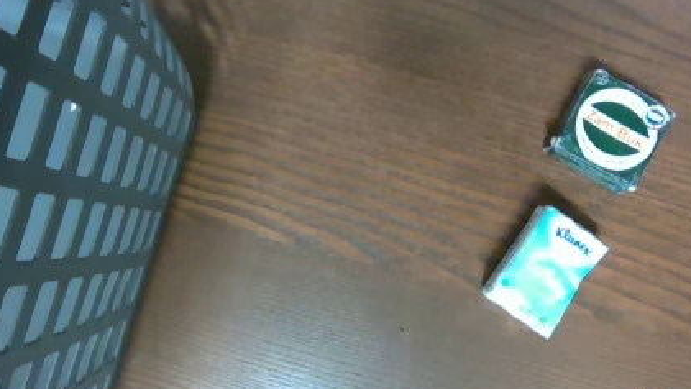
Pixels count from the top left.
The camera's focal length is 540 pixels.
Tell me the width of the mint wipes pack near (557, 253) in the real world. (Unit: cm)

4.9 cm

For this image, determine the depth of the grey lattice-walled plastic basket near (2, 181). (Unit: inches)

7.0 in

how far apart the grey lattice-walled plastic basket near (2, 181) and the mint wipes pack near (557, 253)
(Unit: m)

0.303 m

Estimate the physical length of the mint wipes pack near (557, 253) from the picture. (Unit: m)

0.072 m

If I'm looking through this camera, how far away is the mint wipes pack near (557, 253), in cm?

34.8 cm

